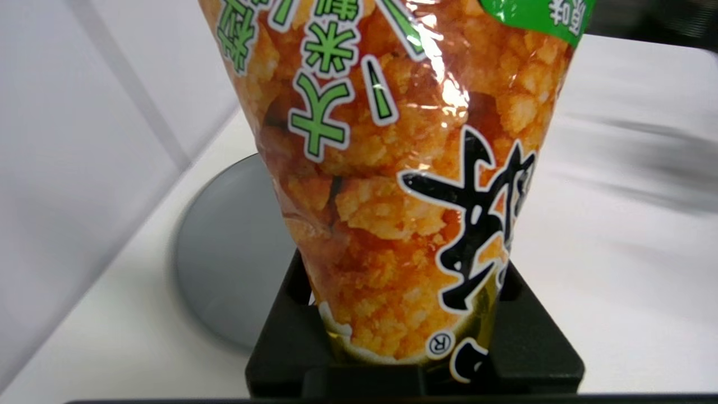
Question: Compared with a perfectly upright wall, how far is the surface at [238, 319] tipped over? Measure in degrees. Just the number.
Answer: 74

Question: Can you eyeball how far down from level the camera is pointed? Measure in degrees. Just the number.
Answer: 54

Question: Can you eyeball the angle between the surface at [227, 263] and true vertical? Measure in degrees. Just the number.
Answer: 80

